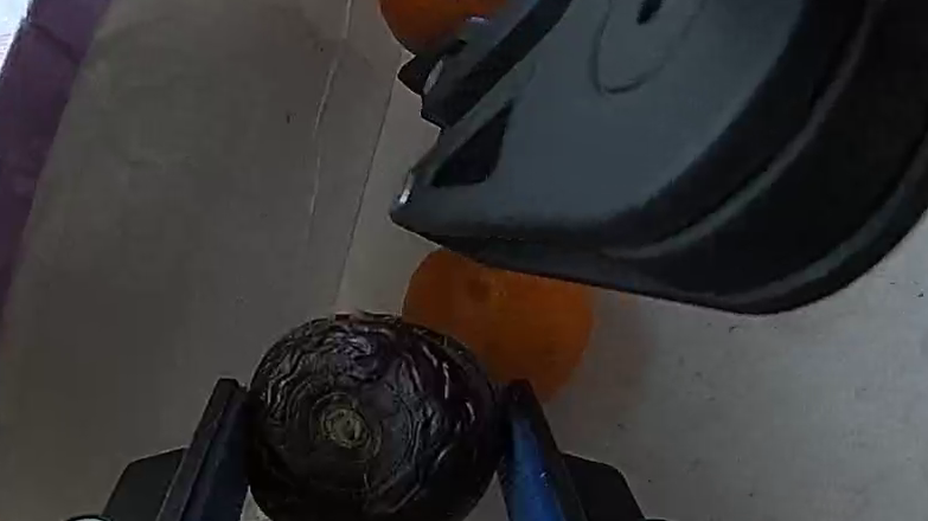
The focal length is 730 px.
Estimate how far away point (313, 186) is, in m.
0.18
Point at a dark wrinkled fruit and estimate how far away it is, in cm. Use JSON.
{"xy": [376, 417], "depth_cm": 10.8}
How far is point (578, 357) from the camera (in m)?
0.15
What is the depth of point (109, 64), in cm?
11.8
